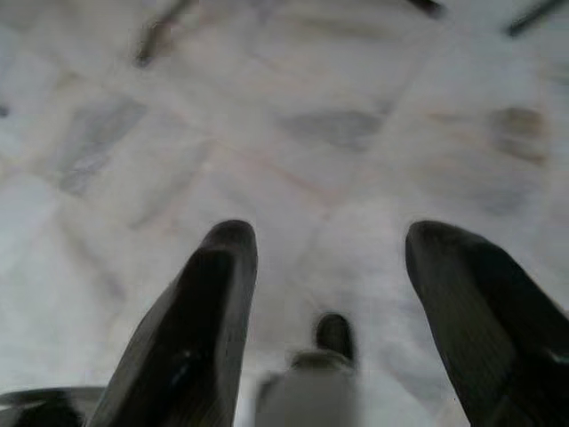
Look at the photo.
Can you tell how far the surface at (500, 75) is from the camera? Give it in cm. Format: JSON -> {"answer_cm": 74.4}
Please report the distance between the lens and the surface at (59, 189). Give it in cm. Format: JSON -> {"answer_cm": 79.5}
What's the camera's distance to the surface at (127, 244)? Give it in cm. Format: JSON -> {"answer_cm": 72.9}
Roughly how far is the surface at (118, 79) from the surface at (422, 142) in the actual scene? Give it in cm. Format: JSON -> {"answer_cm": 67.7}
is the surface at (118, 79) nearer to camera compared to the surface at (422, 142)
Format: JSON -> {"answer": false}
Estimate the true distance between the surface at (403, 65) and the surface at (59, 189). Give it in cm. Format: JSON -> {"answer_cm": 79.8}
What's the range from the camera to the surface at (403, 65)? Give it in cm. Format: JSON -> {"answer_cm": 75.6}
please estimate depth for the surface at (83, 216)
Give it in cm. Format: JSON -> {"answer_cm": 77.1}
